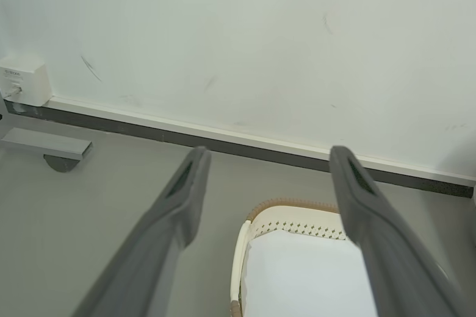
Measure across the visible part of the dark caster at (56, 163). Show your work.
Actual span ≈ 6.0 cm
Edge pixels: (46, 162), (75, 167)
Apparent span = √((75 - 46)² + (167 - 162)²) = 29 px
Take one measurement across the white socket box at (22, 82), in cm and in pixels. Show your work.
Actual span ≈ 10.8 cm
Edge pixels: (21, 55), (23, 103)
Apparent span = √((23 - 21)² + (103 - 55)²) = 48 px
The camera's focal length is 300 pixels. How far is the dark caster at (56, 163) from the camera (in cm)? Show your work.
Depth = focal length × actual span / apparent span = 300 × 6.0 / 29 = 62.1 cm
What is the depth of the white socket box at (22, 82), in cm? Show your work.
Depth = focal length × actual span / apparent span = 300 × 10.8 / 48 = 67.5 cm
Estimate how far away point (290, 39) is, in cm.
58.7
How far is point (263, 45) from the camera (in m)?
0.60
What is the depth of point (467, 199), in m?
0.80
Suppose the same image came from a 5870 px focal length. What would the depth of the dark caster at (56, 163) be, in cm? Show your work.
Depth = focal length × actual span / apparent span = 5870 × 6.0 / 29 = 1214.5 cm
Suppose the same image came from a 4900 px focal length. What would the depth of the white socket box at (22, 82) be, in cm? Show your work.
Depth = focal length × actual span / apparent span = 4900 × 10.8 / 48 = 1102.5 cm
